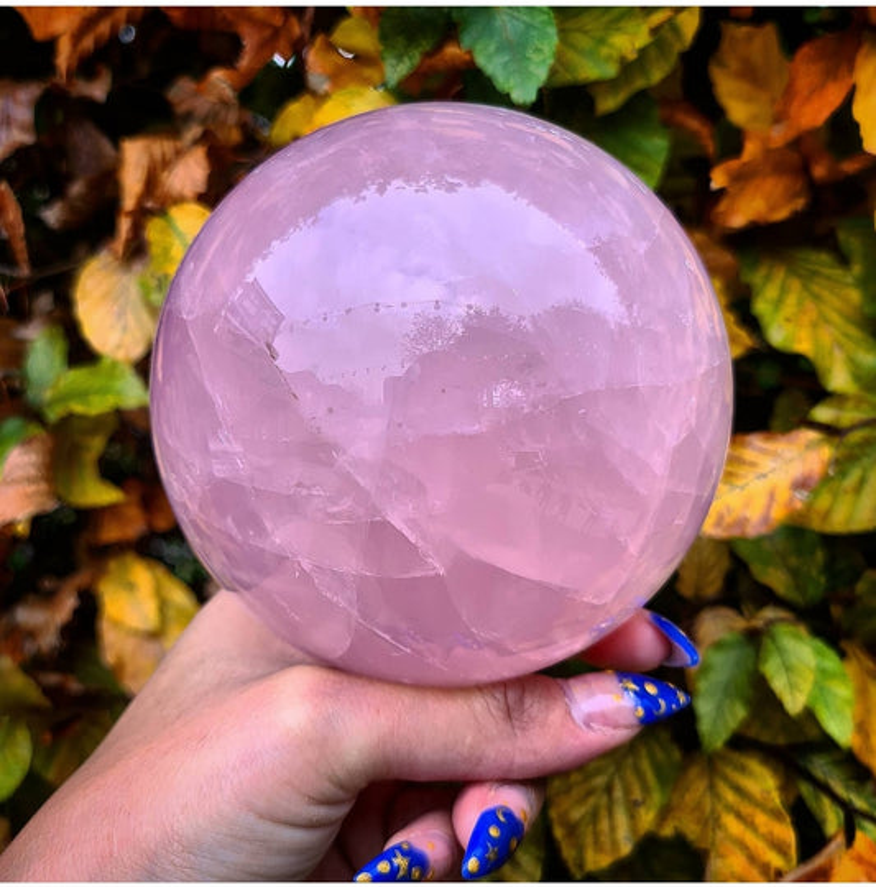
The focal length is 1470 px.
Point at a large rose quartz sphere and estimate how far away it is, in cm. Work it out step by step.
Pixel: (442, 395)
Edges: (378, 675), (507, 114)
Apparent size = sqrt((507 - 378)**2 + (675 - 114)**2) = 576 px
True size ~ 12.0 cm
Distance = focal length * true size / apparent size = 1470 * 12.0 / 576 = 30.6 cm
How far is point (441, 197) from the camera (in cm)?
30.4
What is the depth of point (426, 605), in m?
0.309
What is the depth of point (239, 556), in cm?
32.2
